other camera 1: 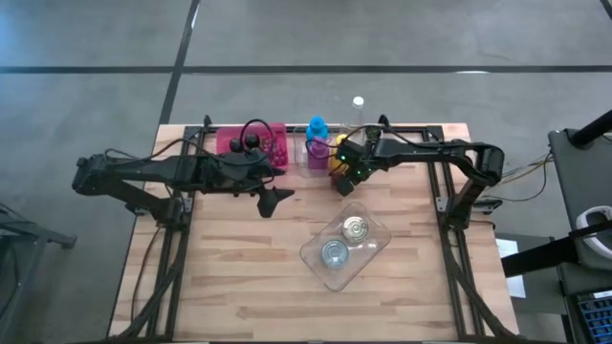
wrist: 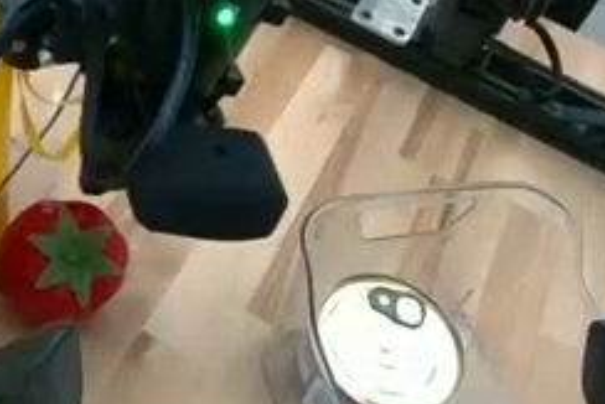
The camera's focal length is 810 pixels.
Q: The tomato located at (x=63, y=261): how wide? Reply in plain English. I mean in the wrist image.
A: 64 mm
